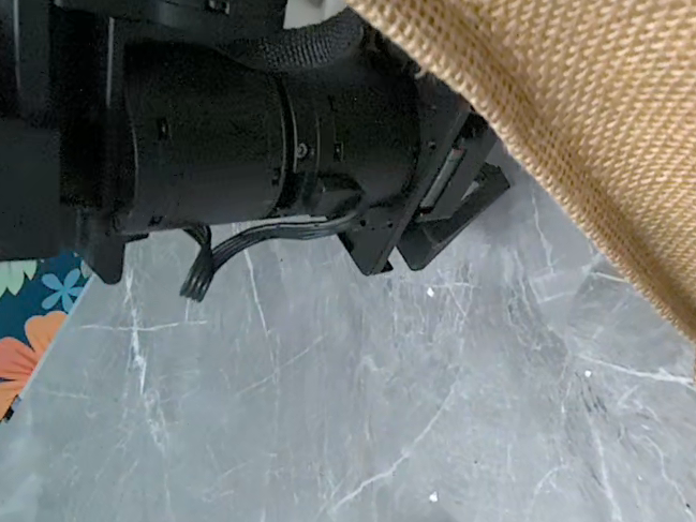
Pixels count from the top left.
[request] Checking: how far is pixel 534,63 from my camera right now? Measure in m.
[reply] around 0.14 metres
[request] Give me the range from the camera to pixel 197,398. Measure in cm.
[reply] around 48 centimetres
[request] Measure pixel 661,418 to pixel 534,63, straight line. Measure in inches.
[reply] around 8 inches
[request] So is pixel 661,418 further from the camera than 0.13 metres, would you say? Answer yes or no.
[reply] yes
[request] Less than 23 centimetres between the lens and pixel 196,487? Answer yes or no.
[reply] no
